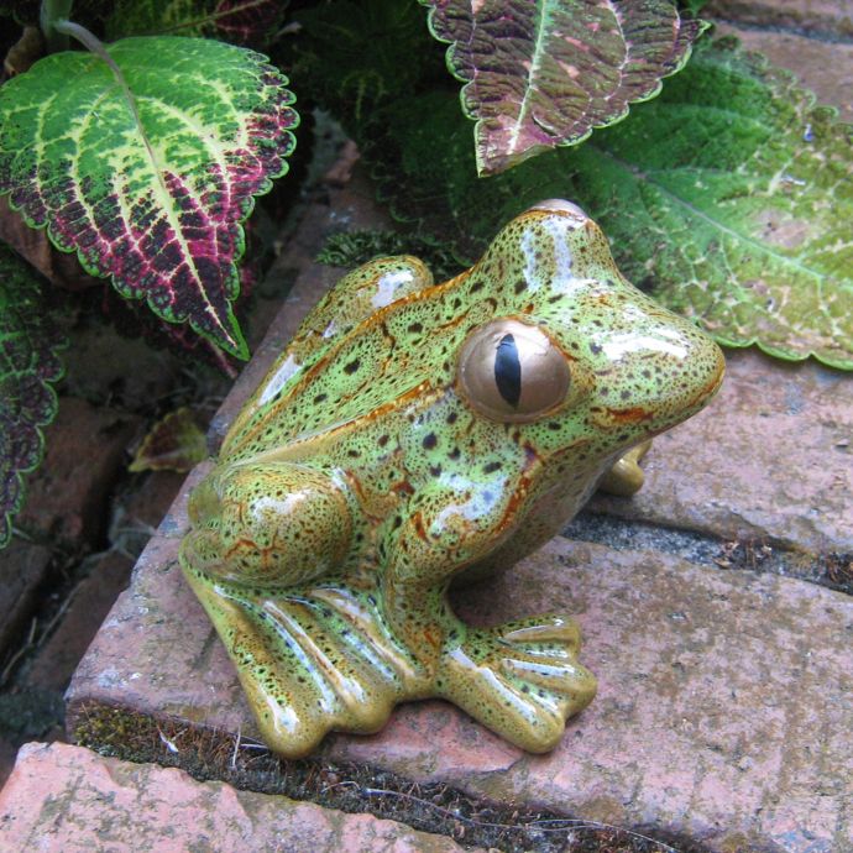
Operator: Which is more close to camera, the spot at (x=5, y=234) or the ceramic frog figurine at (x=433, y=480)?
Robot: The ceramic frog figurine at (x=433, y=480) is nearer.
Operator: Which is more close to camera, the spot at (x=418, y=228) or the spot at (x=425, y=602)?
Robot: The spot at (x=425, y=602) is nearer.
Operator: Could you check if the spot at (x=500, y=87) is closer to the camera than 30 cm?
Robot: No
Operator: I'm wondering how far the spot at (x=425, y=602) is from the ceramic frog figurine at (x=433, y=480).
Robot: About 3.3 cm.
